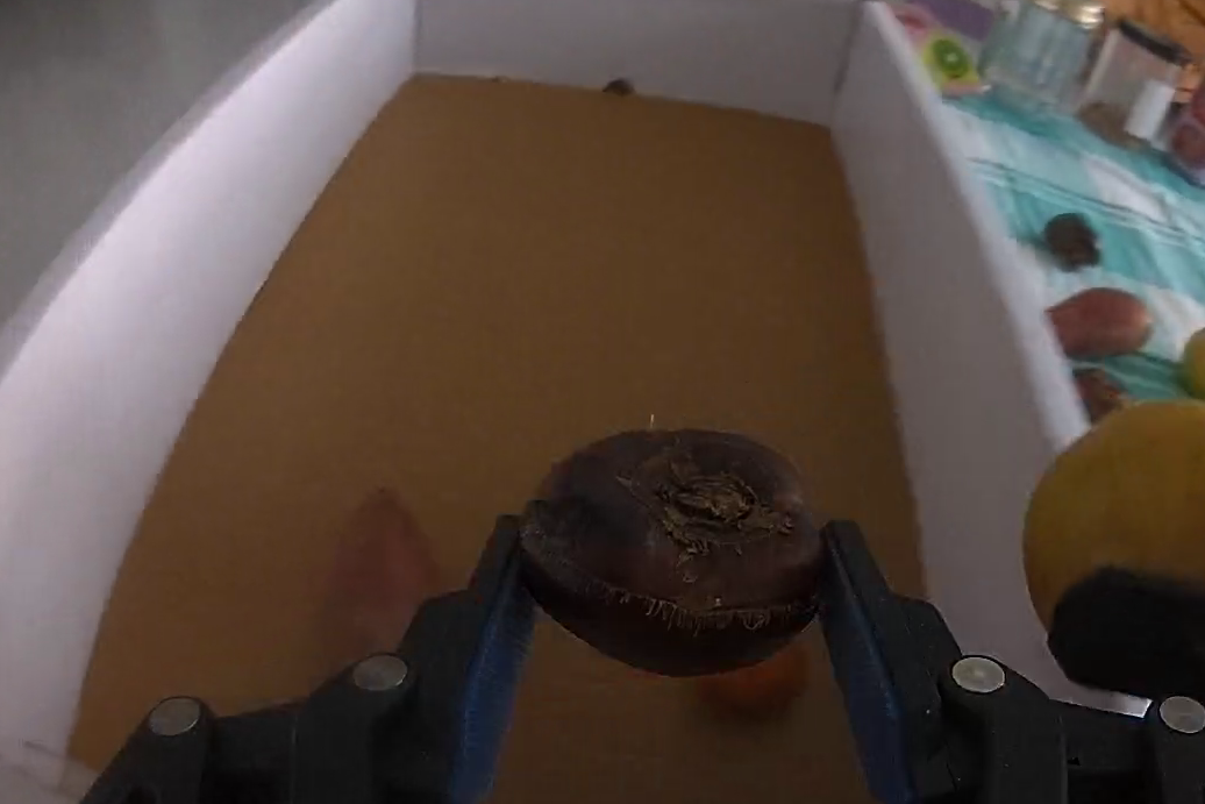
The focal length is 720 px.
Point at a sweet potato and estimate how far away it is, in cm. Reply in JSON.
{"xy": [1098, 322], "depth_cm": 32.8}
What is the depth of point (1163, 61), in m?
0.501
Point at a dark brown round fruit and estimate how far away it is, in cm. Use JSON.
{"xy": [671, 548], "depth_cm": 9.5}
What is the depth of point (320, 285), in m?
0.289
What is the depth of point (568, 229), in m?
0.340
